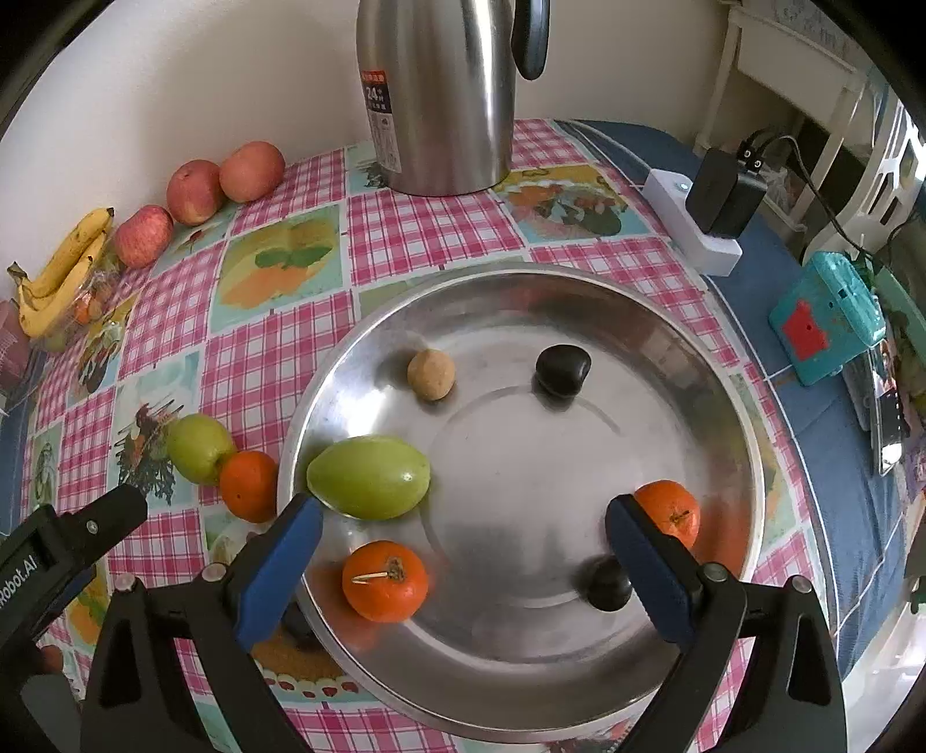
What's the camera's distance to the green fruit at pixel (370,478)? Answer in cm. 14.0 cm
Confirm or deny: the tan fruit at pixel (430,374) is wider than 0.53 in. Yes
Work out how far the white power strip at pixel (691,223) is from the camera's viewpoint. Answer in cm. 21.6 cm
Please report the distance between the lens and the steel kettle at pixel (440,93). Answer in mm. 185 mm
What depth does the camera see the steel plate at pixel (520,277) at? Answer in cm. 18.6 cm
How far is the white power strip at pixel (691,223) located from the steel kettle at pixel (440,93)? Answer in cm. 21.8 cm
